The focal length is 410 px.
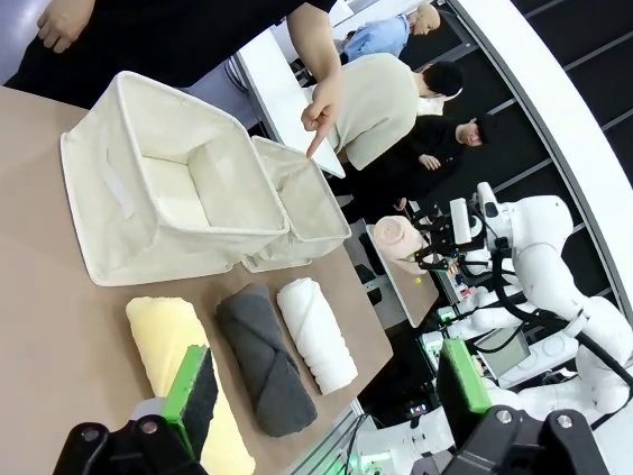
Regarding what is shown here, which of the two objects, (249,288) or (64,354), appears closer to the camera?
(64,354)

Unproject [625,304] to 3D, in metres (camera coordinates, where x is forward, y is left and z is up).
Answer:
(3.462, -3.329, -0.721)

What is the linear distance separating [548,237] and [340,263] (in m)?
0.588

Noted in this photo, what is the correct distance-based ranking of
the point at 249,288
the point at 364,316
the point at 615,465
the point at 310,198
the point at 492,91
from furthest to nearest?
the point at 492,91, the point at 615,465, the point at 364,316, the point at 310,198, the point at 249,288

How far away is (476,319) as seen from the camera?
6.454 feet

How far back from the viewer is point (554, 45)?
3403mm

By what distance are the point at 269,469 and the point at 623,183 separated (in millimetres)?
4351

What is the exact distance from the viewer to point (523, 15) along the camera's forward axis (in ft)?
11.432

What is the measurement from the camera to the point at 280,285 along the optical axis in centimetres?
77.6

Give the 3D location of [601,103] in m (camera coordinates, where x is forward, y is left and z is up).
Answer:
(3.294, -2.899, 1.372)

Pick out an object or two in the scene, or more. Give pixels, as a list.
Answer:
- yellow towel (171, 357)

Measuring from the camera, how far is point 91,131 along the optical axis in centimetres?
42.8

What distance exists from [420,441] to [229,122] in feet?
2.761

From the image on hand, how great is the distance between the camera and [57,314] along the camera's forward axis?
1.145 feet

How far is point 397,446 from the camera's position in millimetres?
928

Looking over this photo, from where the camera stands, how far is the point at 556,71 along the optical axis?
346.2cm

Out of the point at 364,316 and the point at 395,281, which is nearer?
the point at 364,316

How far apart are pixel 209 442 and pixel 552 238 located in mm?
670
